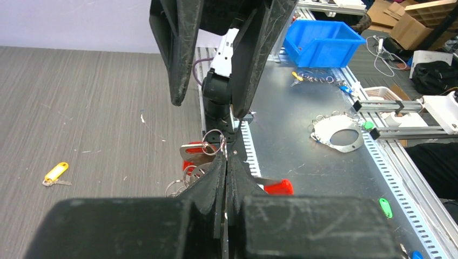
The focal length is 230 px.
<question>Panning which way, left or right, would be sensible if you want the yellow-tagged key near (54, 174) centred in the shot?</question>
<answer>Left</answer>
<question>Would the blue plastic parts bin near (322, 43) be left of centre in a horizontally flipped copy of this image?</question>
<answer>Yes</answer>
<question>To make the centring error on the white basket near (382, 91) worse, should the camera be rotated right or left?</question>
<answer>Left</answer>
